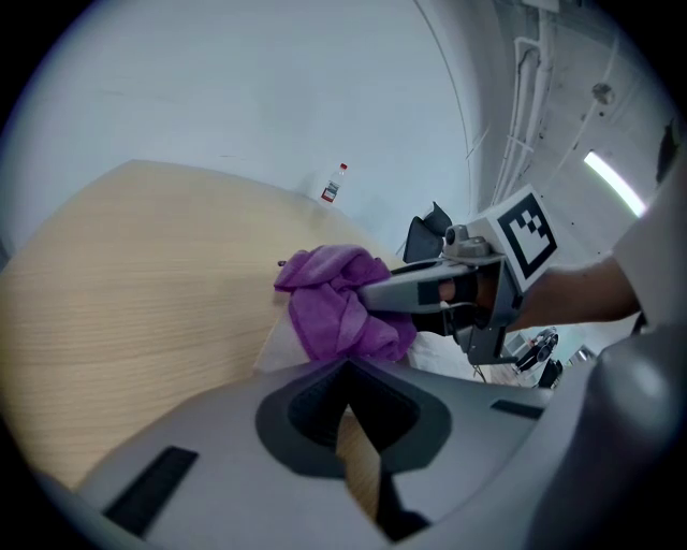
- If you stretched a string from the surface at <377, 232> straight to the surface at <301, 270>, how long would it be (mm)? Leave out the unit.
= 1477
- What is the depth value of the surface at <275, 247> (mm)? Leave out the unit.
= 268
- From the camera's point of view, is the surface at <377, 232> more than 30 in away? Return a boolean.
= true
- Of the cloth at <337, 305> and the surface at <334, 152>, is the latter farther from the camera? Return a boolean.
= true
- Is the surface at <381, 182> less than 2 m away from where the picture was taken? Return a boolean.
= true
